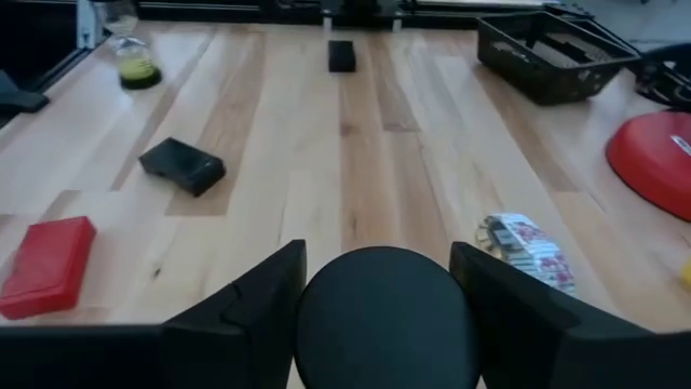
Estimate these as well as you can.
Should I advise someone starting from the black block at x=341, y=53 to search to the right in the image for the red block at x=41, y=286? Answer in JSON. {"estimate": "no"}
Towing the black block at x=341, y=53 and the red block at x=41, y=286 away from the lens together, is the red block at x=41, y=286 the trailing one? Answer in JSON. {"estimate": "yes"}
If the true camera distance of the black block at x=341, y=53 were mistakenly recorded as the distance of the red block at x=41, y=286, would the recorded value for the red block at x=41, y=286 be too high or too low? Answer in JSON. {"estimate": "too high"}
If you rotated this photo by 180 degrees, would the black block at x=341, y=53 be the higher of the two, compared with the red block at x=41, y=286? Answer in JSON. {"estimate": "no"}
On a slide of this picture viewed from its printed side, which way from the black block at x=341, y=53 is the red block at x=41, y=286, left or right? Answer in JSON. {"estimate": "left"}
